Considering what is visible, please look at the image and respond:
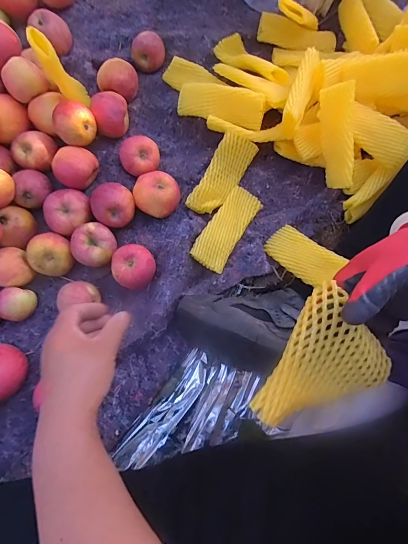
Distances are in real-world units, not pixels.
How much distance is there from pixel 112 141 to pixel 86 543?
0.573 meters

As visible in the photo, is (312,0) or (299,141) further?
(312,0)

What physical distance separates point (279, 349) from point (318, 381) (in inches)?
6.52

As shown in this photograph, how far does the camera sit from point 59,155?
1.798 ft

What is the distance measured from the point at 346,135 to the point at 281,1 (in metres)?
0.272

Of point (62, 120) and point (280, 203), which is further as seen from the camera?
point (280, 203)

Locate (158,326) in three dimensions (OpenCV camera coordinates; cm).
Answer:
(-7.4, 8.9, 54.8)

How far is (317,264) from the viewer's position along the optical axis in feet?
1.680

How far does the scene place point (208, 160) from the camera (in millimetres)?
613

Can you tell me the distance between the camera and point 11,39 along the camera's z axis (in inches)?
22.19

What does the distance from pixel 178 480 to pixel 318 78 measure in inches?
24.18

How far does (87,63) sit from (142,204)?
286 millimetres

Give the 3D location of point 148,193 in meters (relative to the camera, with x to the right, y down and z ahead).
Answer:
(-0.090, -0.127, 0.548)

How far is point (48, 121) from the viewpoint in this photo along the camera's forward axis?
0.567 m

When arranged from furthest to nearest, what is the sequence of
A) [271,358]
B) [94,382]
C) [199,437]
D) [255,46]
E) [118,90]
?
[255,46], [118,90], [199,437], [271,358], [94,382]

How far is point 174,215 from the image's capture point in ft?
1.986

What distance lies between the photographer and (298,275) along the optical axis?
1.739ft

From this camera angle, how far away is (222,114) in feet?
1.887

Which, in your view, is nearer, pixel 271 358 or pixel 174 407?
pixel 271 358

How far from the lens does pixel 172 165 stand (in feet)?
2.041

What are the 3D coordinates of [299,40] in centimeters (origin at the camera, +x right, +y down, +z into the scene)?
(17.9, -43.5, 63.4)

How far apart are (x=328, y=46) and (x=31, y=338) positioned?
0.775m

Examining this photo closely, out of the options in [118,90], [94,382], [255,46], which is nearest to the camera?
[94,382]
